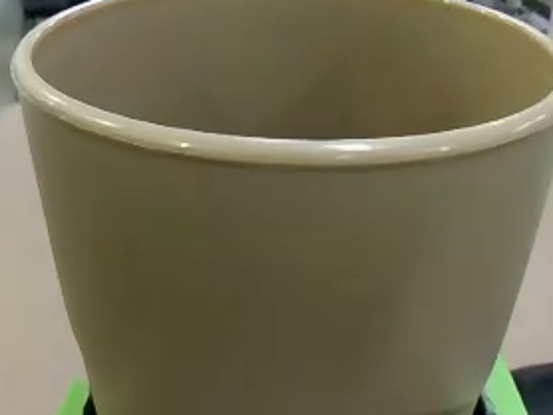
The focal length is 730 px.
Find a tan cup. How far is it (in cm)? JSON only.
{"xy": [293, 171], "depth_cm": 6.6}
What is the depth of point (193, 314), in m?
0.076
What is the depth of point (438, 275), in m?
0.074
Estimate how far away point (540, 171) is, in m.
0.078
